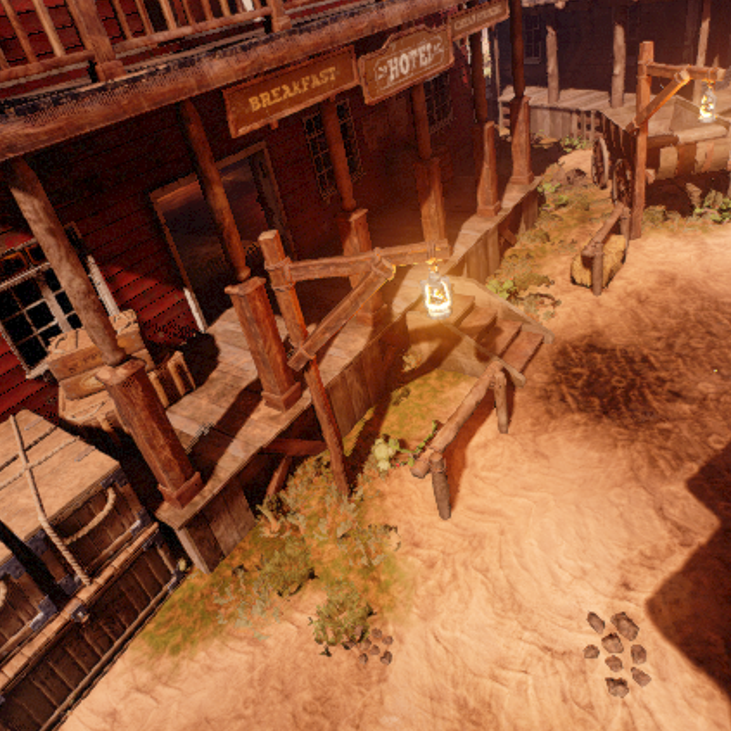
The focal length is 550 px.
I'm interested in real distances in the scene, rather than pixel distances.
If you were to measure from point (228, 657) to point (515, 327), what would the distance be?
19.0 ft

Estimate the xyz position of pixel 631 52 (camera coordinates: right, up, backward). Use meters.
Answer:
(7.68, 9.10, -15.92)

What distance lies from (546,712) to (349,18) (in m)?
6.60

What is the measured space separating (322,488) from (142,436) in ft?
8.16

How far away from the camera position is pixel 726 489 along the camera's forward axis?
5.91 metres

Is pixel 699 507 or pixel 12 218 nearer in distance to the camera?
pixel 699 507

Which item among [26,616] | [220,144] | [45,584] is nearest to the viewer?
[26,616]

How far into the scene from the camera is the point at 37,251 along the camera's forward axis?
6.77 meters

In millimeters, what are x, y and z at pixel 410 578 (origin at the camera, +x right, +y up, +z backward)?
(439, -2133, -5724)

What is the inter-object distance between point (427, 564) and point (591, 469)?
2.19m

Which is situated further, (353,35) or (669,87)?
(669,87)

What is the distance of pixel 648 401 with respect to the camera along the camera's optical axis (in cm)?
714

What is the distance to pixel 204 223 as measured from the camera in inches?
536

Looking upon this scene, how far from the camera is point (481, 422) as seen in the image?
7.38 meters

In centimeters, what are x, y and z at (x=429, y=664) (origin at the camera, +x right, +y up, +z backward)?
(55, -261, -502)

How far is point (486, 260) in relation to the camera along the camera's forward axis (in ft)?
33.4

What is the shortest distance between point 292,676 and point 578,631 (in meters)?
2.57

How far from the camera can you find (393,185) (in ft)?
38.6

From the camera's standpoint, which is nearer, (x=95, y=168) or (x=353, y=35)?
(x=353, y=35)

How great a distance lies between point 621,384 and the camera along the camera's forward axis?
746 cm

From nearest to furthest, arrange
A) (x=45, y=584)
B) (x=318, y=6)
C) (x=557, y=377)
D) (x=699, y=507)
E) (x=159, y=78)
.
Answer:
(x=159, y=78) < (x=45, y=584) < (x=699, y=507) < (x=557, y=377) < (x=318, y=6)

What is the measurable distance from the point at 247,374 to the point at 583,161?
1174cm

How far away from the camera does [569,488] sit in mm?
6278
